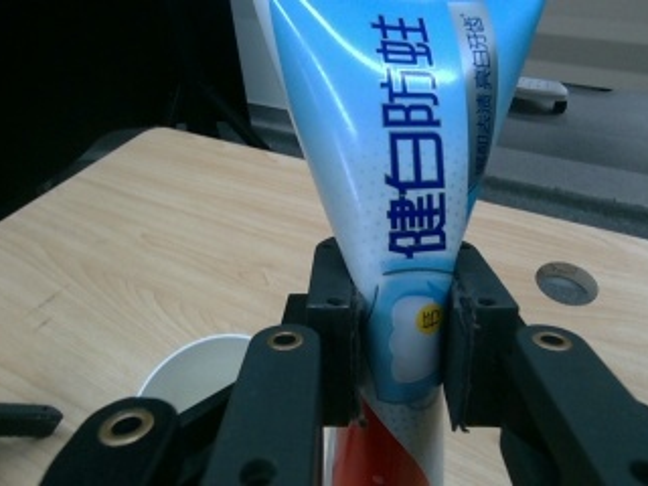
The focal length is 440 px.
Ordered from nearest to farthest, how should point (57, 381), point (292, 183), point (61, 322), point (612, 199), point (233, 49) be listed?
point (57, 381) < point (61, 322) < point (292, 183) < point (612, 199) < point (233, 49)

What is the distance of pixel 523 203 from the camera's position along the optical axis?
1362 mm

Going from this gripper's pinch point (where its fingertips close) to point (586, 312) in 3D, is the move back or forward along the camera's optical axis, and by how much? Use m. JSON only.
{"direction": "forward", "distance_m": 0.221}

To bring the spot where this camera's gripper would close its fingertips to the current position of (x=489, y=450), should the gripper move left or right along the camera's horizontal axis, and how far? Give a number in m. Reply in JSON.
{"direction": "right", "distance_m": 0.086}

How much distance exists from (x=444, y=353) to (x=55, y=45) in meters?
1.574

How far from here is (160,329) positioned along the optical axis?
0.361 m

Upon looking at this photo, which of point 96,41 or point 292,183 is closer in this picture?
point 292,183

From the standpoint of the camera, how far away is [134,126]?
1.630m

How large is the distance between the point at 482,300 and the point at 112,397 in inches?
12.49

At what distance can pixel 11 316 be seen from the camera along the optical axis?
0.384m

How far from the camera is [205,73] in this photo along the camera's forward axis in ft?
5.255

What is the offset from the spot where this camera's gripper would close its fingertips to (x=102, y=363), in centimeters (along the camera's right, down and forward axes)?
(-18.2, 8.4, 22.9)

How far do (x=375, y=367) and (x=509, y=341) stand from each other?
2.6cm

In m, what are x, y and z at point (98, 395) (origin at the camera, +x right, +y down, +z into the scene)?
(-0.159, 0.108, 0.321)

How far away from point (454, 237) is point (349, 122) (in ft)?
0.094

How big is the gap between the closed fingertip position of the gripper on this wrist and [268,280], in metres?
0.287

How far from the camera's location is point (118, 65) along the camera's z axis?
4.873 ft

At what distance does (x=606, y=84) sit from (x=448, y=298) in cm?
145.9

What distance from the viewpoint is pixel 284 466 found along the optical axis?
0.155ft

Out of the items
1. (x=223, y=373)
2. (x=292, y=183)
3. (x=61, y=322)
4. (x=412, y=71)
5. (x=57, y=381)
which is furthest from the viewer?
(x=292, y=183)

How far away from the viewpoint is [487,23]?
0.256 feet

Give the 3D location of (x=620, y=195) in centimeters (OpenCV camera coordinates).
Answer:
(95.3, -15.3, 134.4)

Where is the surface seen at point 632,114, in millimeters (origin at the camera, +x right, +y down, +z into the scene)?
(1262, -526, 1704)

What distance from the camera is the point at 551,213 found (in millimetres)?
1312

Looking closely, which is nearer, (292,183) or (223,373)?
(223,373)

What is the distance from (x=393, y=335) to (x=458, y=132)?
0.039m

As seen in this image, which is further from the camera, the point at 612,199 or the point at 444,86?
the point at 612,199
